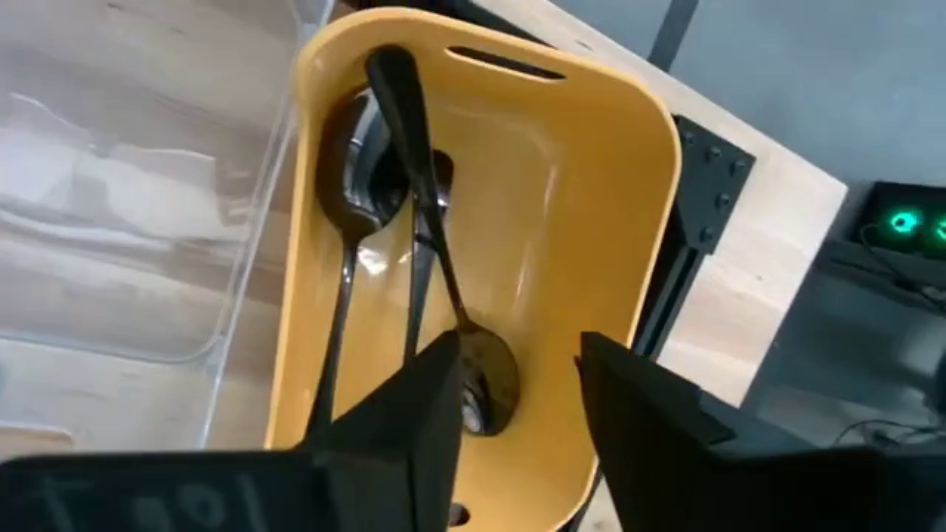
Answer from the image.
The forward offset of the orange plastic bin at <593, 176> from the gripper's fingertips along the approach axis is 12.7 centimetres.
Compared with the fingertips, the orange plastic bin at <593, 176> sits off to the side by 4.1 centimetres right.
